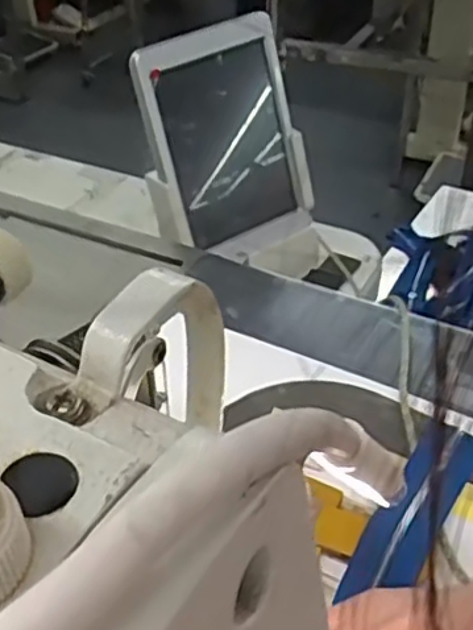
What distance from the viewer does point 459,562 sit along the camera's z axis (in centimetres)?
40.4

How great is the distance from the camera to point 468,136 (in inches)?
107.51

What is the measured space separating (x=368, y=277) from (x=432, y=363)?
294 millimetres

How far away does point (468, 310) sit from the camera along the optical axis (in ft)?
2.948

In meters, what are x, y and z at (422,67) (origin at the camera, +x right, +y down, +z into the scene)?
(0.426, -0.572, 1.859)

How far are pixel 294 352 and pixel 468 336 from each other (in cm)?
11.9

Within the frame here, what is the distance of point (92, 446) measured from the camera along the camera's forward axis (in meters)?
0.125

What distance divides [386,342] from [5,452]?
0.441 meters

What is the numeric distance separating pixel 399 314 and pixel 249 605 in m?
0.448

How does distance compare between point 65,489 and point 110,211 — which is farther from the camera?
point 110,211

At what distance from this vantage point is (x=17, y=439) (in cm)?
12.6

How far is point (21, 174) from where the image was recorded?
0.970m

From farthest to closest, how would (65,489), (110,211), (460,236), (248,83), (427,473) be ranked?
(460,236), (110,211), (248,83), (427,473), (65,489)

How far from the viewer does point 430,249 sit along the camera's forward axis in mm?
1115

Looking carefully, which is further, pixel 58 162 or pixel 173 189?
pixel 58 162

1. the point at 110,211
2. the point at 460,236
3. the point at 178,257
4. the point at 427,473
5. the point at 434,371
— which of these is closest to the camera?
the point at 427,473

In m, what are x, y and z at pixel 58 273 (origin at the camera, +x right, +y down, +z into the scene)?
(-0.152, -0.035, 0.648)

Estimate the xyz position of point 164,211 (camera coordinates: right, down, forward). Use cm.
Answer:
(-6.8, -9.5, 71.3)

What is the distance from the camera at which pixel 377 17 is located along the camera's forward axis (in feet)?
7.708

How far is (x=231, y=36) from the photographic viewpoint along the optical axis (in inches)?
27.52

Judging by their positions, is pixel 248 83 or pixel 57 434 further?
pixel 248 83

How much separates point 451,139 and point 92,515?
262.2cm

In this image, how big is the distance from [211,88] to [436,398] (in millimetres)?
364
